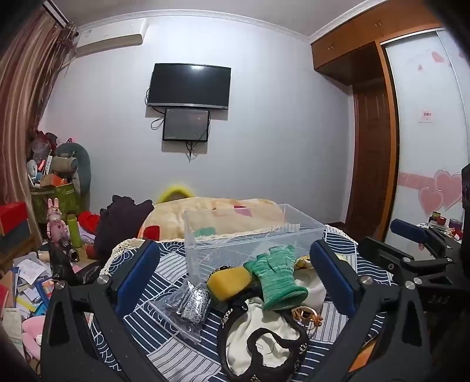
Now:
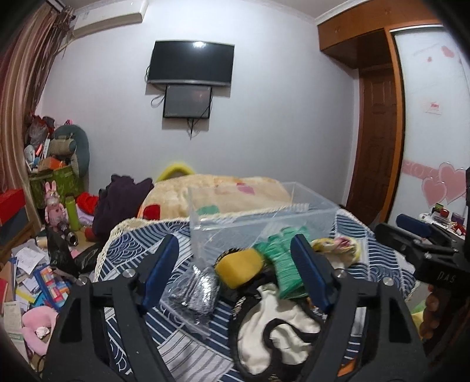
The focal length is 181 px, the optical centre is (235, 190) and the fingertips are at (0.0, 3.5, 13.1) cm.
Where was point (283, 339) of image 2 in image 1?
[266, 346]
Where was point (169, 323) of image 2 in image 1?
[165, 331]
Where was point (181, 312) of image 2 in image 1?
[175, 320]
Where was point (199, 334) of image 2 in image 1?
[190, 340]
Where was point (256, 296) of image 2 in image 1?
[242, 307]
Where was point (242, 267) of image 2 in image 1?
[230, 282]
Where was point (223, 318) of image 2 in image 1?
[213, 328]
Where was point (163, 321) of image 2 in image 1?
[160, 330]
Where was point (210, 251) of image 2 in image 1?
[205, 269]
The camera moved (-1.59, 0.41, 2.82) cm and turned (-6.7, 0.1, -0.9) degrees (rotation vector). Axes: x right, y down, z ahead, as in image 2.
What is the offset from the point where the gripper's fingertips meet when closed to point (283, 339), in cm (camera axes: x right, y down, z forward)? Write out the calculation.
Match in image 1: (266, 346)
Lens distortion: too large to triangulate
Depth ≈ 13.5 cm
Right of the camera ≈ 5.0 cm
Down from the camera ≈ 15.5 cm
Offset = (right, down, depth) - fingertips = (5.0, 15.5, 13.5) - (0.0, 3.5, 13.1) = (5.0, 12.0, 0.4) cm
Would the fingertips close on that exact spot? no
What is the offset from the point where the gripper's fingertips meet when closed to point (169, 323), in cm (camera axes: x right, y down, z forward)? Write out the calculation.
Match in image 1: (165, 331)
Lens distortion: too large to triangulate
Depth ≈ 15.9 cm
Right of the camera ≈ -7.7 cm
Down from the camera ≈ 15.5 cm
Offset = (right, down, depth) - fingertips = (-7.7, 15.5, 15.9) - (0.0, 3.5, 13.1) = (-7.7, 12.0, 2.8) cm
Would the fingertips close on that exact spot? no
